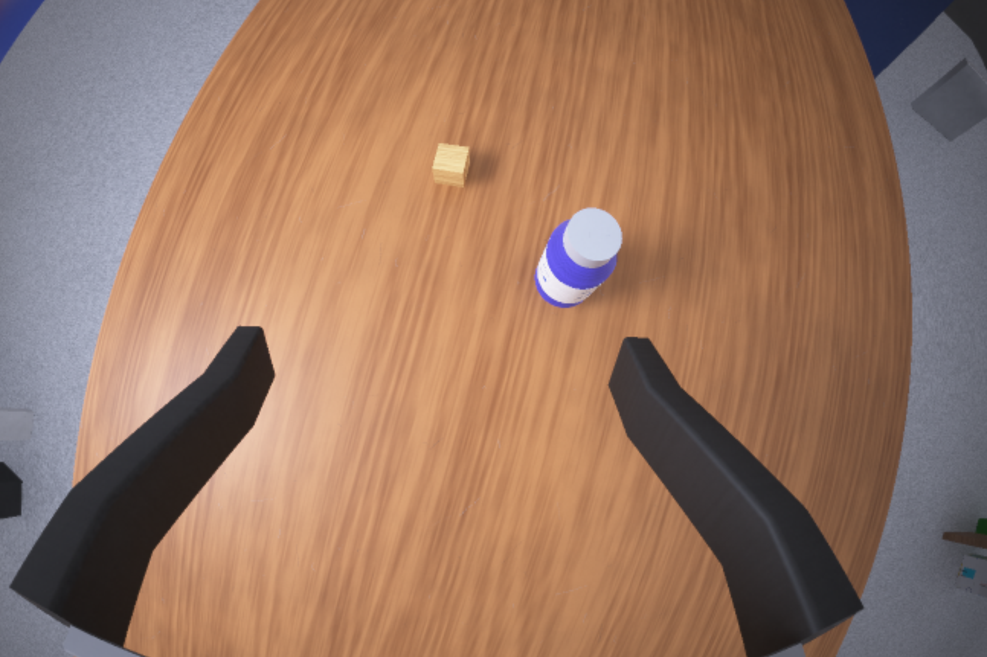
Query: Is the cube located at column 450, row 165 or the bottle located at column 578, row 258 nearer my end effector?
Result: The bottle
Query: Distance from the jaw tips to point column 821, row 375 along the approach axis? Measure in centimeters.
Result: 11 cm
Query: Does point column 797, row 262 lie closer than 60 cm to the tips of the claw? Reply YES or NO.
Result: YES
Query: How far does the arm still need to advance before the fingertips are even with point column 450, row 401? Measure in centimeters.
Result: 11 cm
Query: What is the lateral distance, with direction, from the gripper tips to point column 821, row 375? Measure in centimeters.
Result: 32 cm to the right
